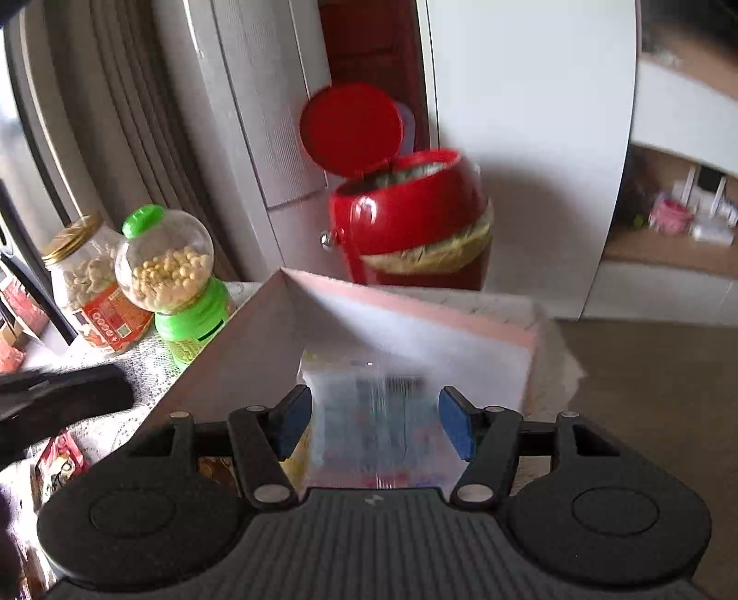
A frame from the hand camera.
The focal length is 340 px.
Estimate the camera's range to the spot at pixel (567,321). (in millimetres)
921
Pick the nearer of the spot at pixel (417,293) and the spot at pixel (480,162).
spot at pixel (417,293)
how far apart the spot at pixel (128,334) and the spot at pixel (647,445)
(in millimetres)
1051
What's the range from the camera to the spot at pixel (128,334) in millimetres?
305
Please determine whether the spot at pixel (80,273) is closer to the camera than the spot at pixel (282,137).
Yes
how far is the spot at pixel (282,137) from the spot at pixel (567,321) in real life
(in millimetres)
902
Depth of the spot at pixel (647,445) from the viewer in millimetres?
613
